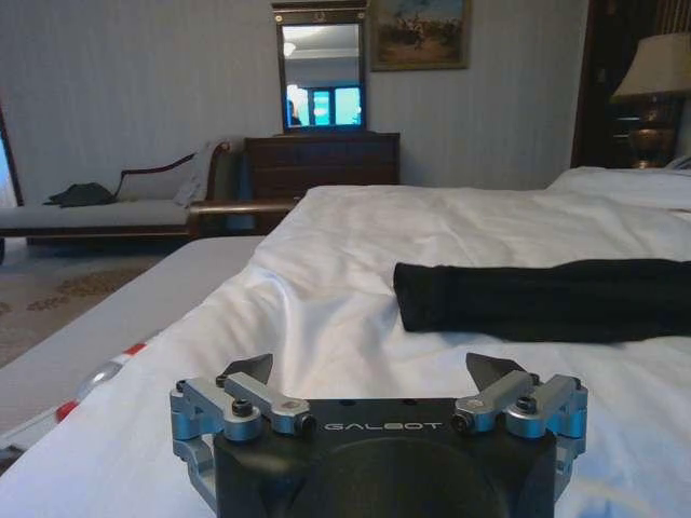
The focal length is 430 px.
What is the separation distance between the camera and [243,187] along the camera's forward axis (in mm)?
3414

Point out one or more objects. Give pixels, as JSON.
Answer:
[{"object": "black band", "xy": [540, 301]}]

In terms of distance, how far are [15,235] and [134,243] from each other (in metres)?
0.785

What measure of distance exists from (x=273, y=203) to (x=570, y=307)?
152.0 centimetres

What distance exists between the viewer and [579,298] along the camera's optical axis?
0.478m

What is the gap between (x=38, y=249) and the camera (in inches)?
139.90

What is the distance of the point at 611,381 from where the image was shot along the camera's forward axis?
35.3cm

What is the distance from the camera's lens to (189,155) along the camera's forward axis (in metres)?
3.574

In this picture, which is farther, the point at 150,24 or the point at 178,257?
the point at 150,24

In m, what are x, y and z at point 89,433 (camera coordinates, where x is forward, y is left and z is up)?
(0.278, 0.170, -0.111)

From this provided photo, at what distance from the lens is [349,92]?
136.59 inches

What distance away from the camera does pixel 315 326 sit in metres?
0.489

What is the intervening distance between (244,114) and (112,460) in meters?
3.611

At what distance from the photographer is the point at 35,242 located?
11.514 ft

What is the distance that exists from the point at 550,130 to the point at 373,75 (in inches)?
61.56

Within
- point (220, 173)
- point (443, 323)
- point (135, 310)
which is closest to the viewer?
point (443, 323)

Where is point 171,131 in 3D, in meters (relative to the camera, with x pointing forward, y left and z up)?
(3.549, 1.477, 1.122)
